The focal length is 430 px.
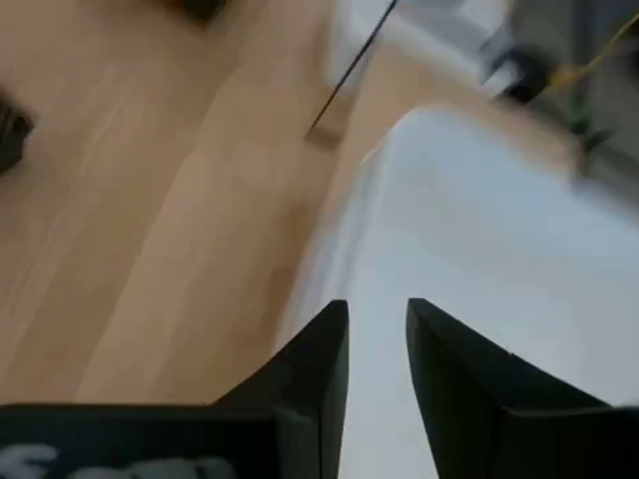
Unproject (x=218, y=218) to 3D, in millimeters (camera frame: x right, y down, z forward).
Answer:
(-90, -18, 389)

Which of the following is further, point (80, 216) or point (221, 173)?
point (221, 173)

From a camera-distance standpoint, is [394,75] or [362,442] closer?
[362,442]

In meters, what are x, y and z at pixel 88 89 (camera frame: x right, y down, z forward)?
(-0.201, -0.131, 0.381)

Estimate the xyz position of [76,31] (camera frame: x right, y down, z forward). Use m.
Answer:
(-0.219, -0.188, 0.394)

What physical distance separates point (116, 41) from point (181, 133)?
10.6 centimetres

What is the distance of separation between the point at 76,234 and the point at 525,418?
1.191 feet

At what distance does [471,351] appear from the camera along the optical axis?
0.242ft

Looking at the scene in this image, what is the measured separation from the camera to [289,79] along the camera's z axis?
465mm

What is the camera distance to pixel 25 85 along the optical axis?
363mm

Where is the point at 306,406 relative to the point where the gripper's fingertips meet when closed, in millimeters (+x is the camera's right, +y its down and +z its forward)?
(-16, 3, -52)

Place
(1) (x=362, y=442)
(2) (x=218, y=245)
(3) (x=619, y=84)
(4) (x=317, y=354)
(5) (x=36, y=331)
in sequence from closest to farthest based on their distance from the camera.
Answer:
(4) (x=317, y=354)
(1) (x=362, y=442)
(5) (x=36, y=331)
(2) (x=218, y=245)
(3) (x=619, y=84)

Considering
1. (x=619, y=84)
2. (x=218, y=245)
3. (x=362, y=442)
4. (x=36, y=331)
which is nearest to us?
(x=362, y=442)

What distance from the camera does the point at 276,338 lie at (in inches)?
14.53

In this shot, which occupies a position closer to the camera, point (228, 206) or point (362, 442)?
point (362, 442)

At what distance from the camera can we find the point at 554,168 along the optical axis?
0.352 metres

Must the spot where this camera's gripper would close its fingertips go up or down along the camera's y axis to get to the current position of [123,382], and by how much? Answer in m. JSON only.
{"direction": "down", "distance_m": 0.087}

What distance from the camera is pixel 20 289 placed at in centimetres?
31.8

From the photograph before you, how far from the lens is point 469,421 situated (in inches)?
2.65

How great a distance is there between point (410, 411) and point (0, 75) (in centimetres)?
40.5

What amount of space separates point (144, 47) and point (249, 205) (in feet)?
0.598

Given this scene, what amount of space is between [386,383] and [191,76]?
13.54 inches

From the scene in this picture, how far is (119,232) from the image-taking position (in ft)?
1.165

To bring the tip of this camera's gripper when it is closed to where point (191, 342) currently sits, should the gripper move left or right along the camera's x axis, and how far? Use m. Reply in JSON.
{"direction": "left", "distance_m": 0.118}

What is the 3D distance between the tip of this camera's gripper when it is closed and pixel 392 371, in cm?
14.0

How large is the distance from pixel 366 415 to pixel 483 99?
26.5cm

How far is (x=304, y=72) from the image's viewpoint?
47.5 cm
